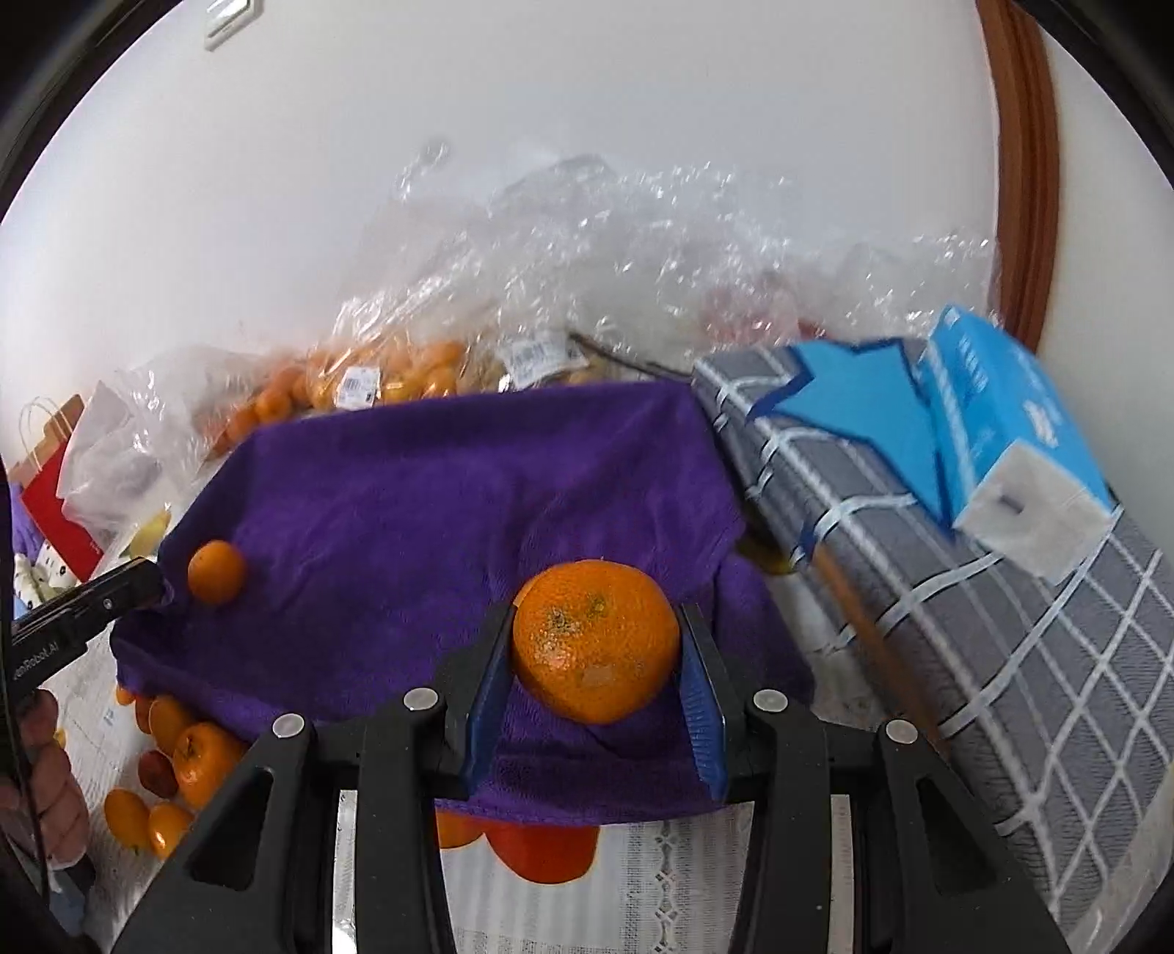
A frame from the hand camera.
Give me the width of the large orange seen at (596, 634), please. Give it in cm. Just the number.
4

